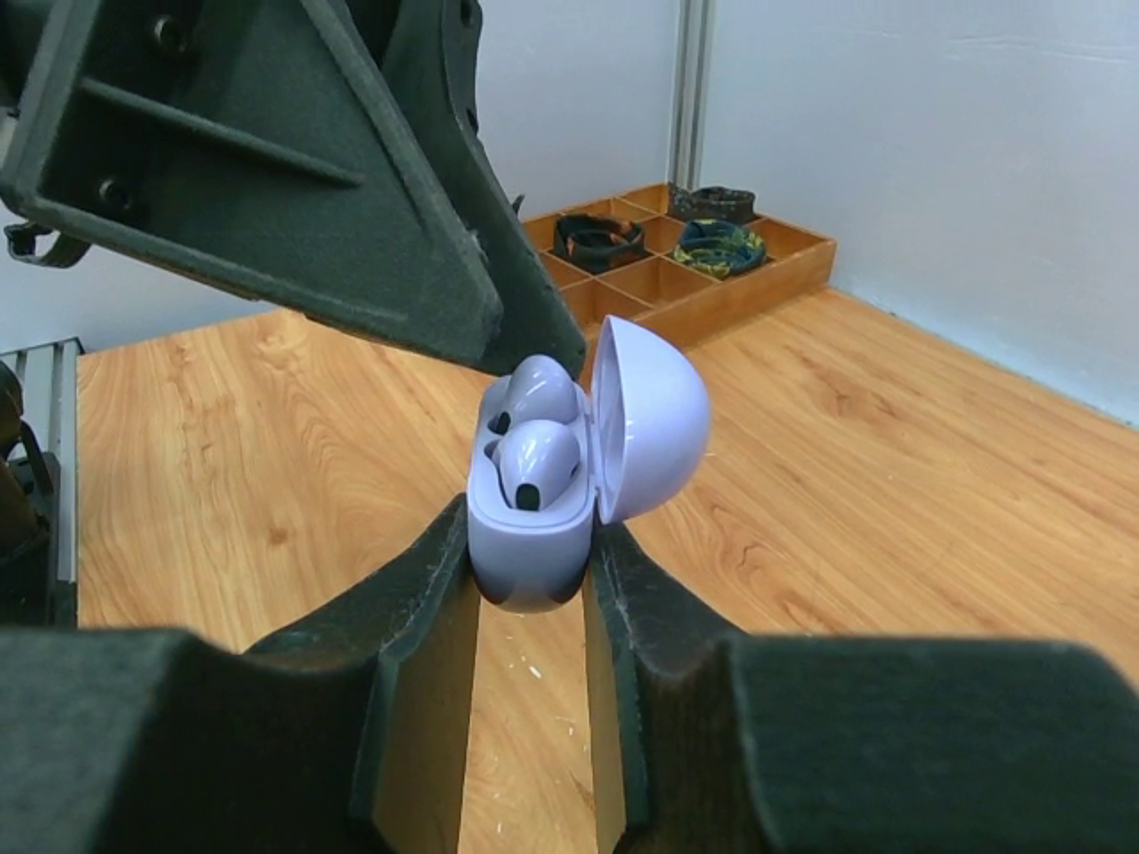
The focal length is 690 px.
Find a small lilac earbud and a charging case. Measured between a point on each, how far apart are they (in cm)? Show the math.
Small lilac earbud: pixel (536, 458), depth: about 10.6 cm
Charging case: pixel (643, 427), depth: about 10.1 cm
Difference in the image plane: about 1.6 cm
Depth difference = 10.6 - 10.1 = 0.5 cm
Straight-line distance = sqrt(difference in the image plane^2 + depth difference^2) = sqrt(1.6^2 + 0.5^2) = 1.7 cm
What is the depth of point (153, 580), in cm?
41.7
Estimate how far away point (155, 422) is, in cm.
55.4
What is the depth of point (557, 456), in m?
0.11
